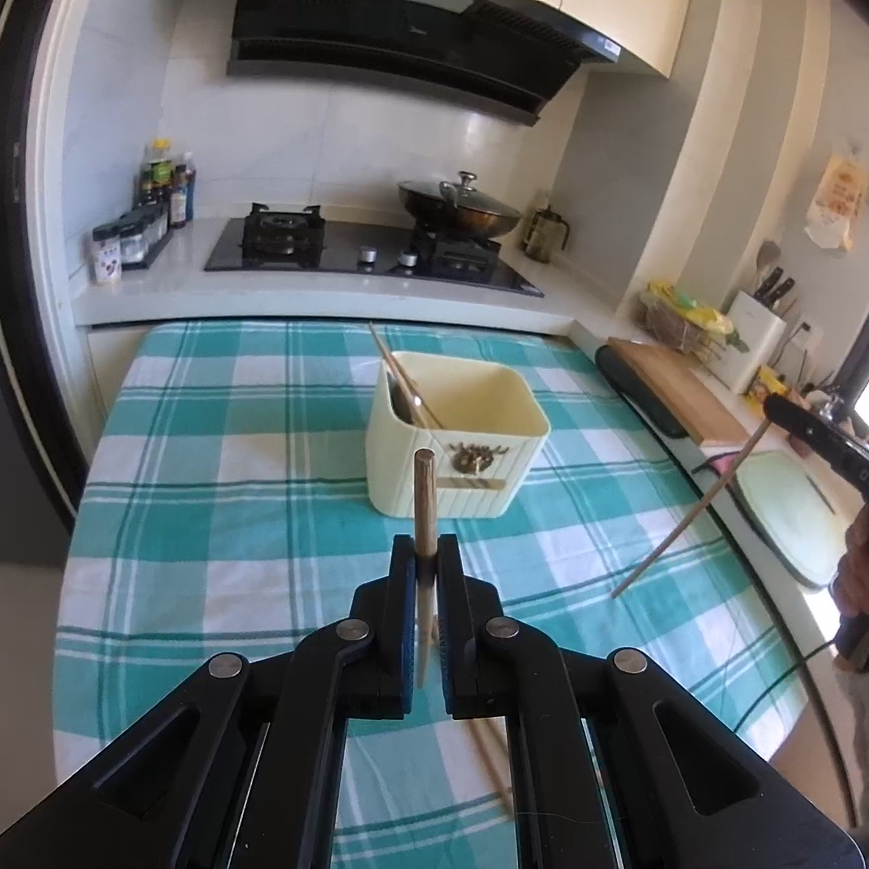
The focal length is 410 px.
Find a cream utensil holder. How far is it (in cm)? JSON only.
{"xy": [458, 435], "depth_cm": 35.5}
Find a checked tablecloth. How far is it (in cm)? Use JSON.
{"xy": [211, 482], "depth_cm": 40.2}
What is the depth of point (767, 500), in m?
0.499
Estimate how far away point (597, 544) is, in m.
0.463
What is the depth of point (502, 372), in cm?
46.7
